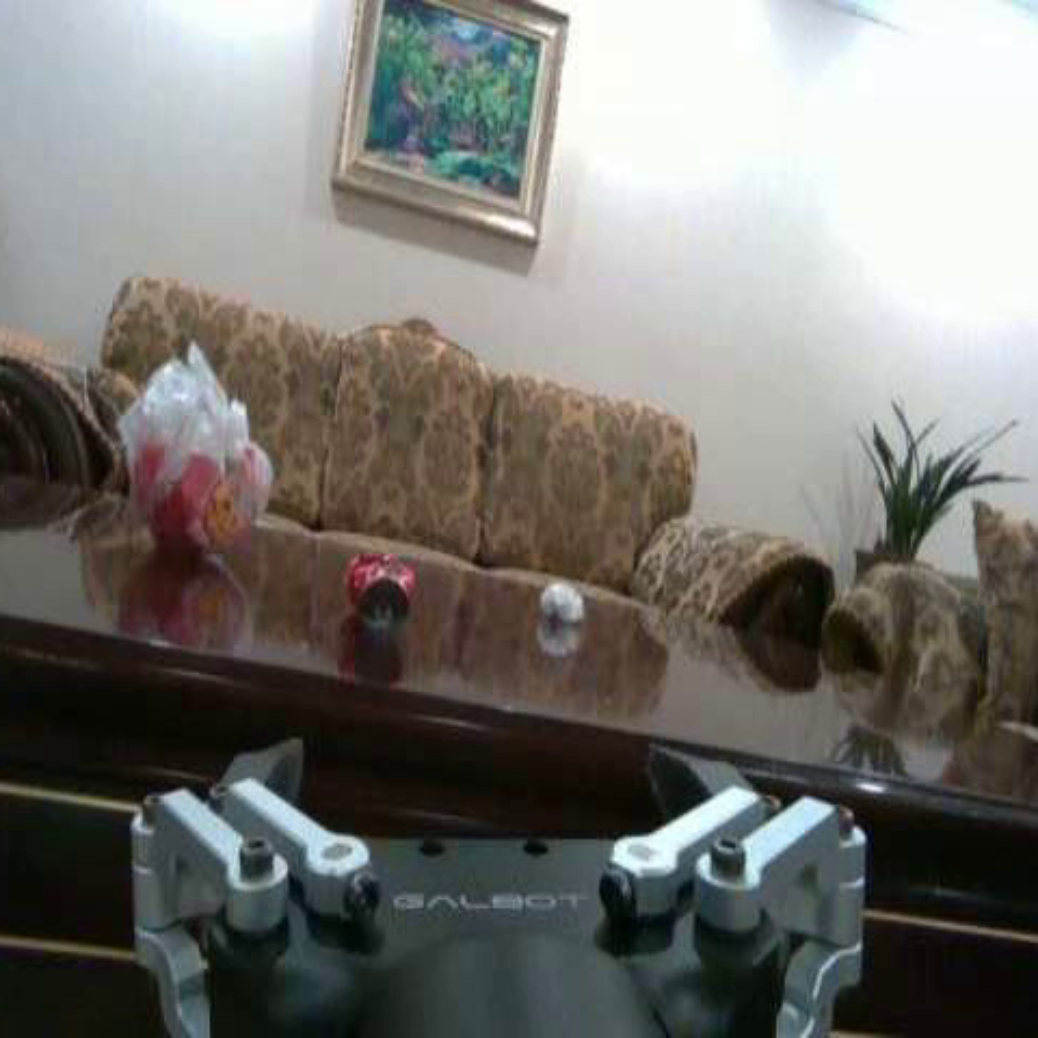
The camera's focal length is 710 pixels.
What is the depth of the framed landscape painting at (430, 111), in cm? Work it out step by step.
Actual span ≈ 77.3 cm
Edges: (344, 101), (554, 127)
Apparent span = √((554 − 344)² + (127 − 101)²) = 212 px
Distance = focal length × actual span / apparent span = 710 × 77.3 / 212 = 258.9 cm
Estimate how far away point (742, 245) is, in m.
2.743
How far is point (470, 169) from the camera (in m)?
2.607
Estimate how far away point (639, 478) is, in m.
2.398
